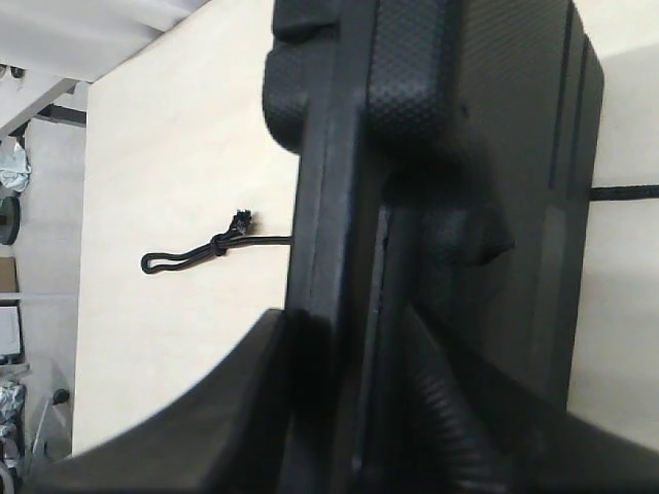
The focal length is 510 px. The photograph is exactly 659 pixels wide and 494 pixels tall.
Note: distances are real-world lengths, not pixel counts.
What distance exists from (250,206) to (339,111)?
1.200ft

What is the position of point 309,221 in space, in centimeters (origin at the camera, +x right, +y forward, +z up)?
(-0.4, 11.4, 0.1)

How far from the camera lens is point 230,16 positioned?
51.1 centimetres

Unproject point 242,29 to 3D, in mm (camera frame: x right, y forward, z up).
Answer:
(-84, 497, 192)

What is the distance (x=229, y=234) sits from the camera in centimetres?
48.0

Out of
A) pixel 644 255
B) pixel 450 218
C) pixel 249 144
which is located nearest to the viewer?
pixel 450 218

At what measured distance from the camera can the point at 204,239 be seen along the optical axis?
1.693ft

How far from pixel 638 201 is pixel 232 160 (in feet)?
1.136

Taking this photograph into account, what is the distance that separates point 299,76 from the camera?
12.2 centimetres

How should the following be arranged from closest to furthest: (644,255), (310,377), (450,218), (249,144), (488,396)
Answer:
(488,396) < (310,377) < (450,218) < (644,255) < (249,144)

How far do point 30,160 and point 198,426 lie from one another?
134.88 inches

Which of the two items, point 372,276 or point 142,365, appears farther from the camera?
point 142,365

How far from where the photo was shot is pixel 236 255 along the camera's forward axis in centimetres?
47.9

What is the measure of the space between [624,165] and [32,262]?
3.174 m

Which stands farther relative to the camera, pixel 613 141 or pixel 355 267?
pixel 613 141

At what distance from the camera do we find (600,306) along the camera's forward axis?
0.899 ft

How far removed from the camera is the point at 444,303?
0.133 meters

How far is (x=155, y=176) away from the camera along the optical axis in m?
0.586

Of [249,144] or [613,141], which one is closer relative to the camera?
[613,141]

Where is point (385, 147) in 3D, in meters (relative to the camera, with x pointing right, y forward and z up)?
(0.013, 0.115, 0.018)

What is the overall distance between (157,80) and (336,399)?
56.8 cm

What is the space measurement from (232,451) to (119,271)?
0.616m

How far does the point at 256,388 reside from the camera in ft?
0.264
